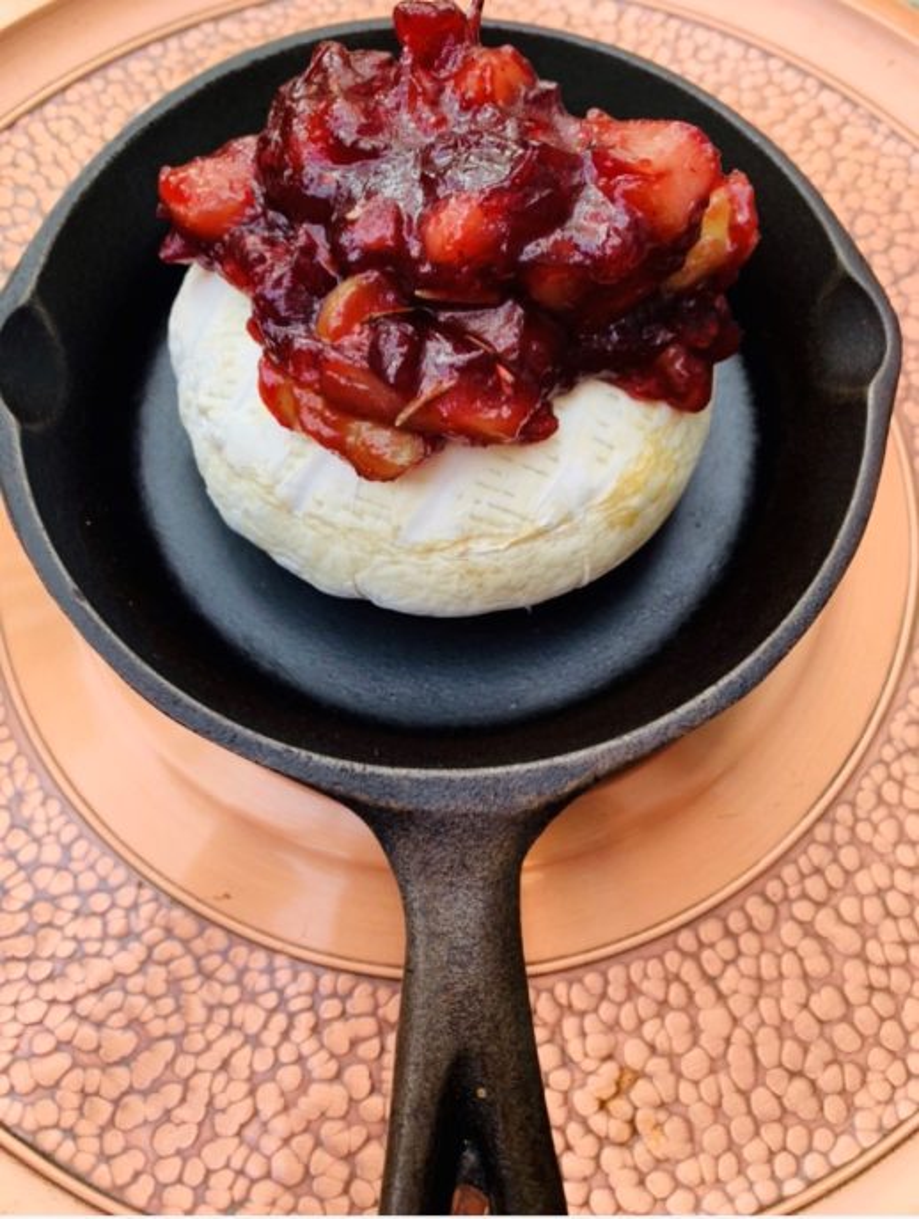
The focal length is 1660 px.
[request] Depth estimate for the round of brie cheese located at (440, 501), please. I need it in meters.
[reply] 0.324 meters from the camera.
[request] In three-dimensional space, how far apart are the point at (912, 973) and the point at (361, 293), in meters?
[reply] Approximately 0.184 meters.
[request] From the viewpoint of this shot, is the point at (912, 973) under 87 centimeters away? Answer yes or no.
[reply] yes
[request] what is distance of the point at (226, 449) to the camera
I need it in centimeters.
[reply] 33.9 centimeters, roughly.
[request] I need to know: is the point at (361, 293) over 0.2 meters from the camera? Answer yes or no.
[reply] yes
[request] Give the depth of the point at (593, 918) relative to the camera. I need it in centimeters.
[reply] 35.5 centimeters from the camera.
